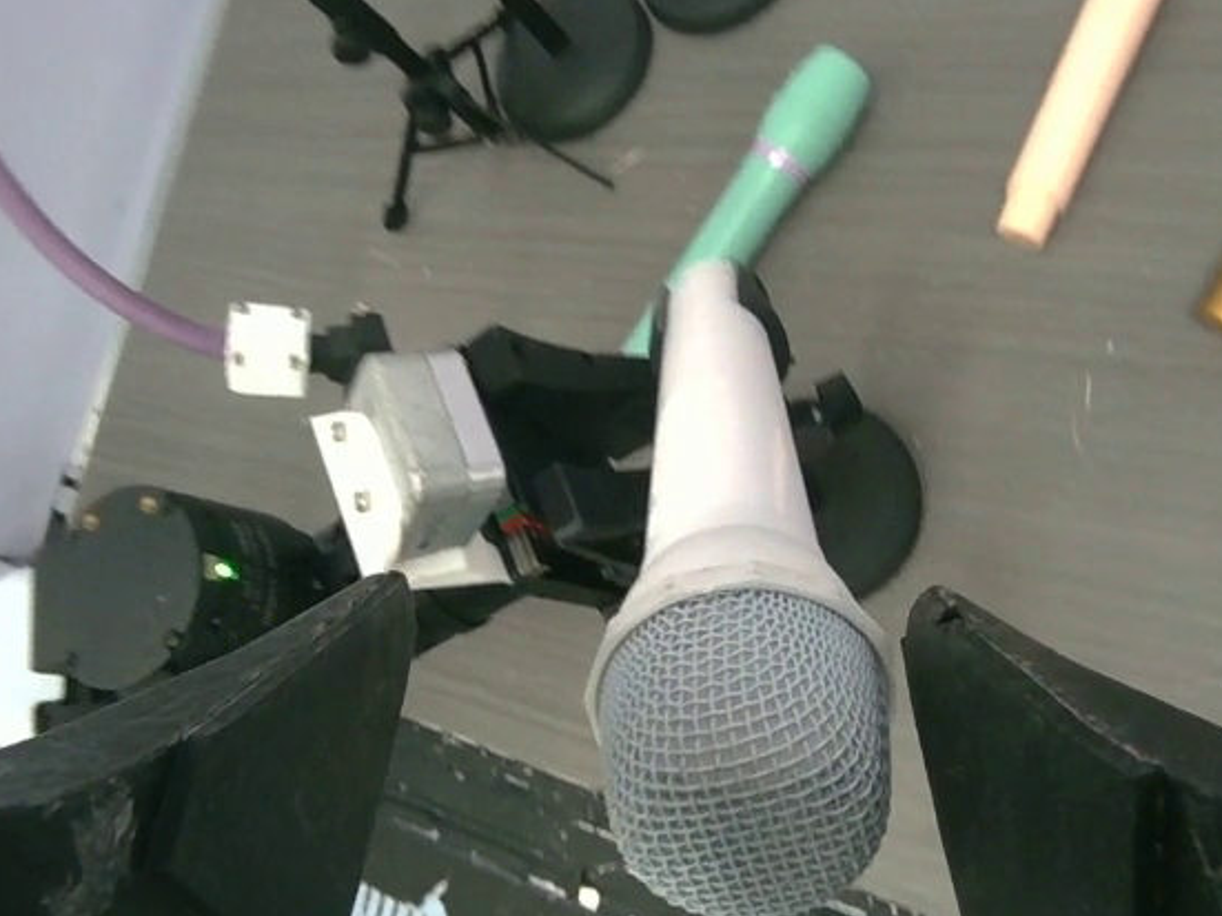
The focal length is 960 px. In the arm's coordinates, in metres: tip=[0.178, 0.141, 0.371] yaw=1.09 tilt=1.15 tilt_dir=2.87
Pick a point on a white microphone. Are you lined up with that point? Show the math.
White microphone: at (741, 684)
Going straight down, the gripper lands at: (965, 677)
Gap right in the image ~ 0.019 m, ignoring height (the point only appears left of the landing spot because of the viewpoint)
Gap up in the image ~ -0.014 m
Image right, in the arm's axes = (cos(yaw), sin(yaw)) = (cos(1.09), sin(1.09)) = (0.462, 0.887)
Image up, in the arm's axes = (-sin(yaw), cos(yaw)) = (-0.887, 0.462)
Move = gap right * image right + gap up * image up = 0.019 * (0.462, 0.887) + (-0.014) * (-0.887, 0.462) = (0.021, 0.010) m
Goal = tip + move = (0.178, 0.141) + (0.021, 0.010) = (0.199, 0.151) m
Length of the move = sqrt(0.021**2 + 0.010**2) = 0.023 m
Lined up (within 0.02 m)? 0.023 >= 0.02, so no
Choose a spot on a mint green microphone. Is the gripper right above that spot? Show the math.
Mint green microphone: at (819, 103)
Going straight down, the gripper lands at: (965, 677)
Gap right in the image ~ -0.049 m
Gap up in the image ~ 0.298 m
Image right, in the arm's axes = (cos(yaw), sin(yaw)) = (cos(1.09), sin(1.09)) = (0.462, 0.887)
Image up, in the arm's axes = (-sin(yaw), cos(yaw)) = (-0.887, 0.462)
Move = gap right * image right + gap up * image up = -0.049 * (0.462, 0.887) + 0.298 * (-0.887, 0.462) = (-0.287, 0.094) m
Goal = tip + move = (0.178, 0.141) + (-0.287, 0.094) = (-0.109, 0.235) m
Length of the move = sqrt((-0.287)**2 + 0.094**2) = 0.302 m
Lined up (within 0.02 m)? 0.302 >= 0.02, so no
